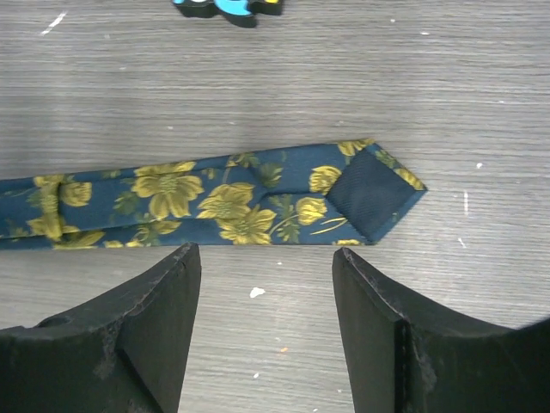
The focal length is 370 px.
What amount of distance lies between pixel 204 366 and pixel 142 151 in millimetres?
164

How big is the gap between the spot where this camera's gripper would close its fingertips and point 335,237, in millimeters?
108

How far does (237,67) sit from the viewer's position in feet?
0.82

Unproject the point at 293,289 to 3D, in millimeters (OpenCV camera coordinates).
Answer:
(13, 58, 261)

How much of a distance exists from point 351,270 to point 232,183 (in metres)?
0.14

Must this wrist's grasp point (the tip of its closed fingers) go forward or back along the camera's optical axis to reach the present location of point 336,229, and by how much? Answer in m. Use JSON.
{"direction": "forward", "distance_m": 0.098}

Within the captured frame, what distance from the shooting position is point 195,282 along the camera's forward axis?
0.14m

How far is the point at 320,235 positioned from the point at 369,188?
0.144 ft

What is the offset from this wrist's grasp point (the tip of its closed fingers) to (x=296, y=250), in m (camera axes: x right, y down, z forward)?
(0.019, 0.011, 0.109)

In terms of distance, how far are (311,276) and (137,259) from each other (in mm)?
129

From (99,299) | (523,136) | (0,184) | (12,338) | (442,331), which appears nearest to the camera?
(12,338)

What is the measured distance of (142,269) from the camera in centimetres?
27.6

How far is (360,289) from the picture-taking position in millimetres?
105

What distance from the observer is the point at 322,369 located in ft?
0.86

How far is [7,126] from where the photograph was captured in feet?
0.91

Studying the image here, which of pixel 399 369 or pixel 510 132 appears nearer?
pixel 399 369

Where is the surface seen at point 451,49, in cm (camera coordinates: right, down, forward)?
(11.1, -9.9, 23.5)

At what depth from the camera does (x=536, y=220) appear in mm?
238

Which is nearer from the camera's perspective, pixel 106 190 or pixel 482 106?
pixel 482 106

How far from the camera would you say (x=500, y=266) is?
24.3 cm

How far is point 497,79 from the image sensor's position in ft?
0.77

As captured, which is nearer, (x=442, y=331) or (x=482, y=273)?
(x=442, y=331)

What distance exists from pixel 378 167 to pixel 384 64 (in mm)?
66

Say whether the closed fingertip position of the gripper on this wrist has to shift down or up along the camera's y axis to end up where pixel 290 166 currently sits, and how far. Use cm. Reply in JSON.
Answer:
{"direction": "up", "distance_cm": 4.7}

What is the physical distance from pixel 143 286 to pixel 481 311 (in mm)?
233

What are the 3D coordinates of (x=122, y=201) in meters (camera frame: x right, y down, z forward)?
(-0.106, -0.003, 0.257)

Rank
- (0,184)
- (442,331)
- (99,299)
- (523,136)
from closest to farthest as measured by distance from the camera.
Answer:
1. (442,331)
2. (99,299)
3. (523,136)
4. (0,184)
